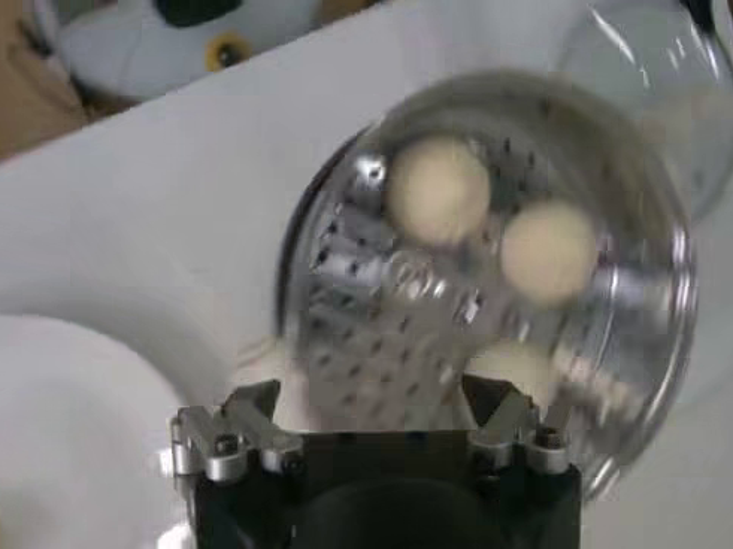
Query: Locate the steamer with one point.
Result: (626, 373)
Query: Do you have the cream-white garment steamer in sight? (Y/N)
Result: N
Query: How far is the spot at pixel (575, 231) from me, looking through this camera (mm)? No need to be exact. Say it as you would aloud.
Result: three hundred sixty-six millimetres
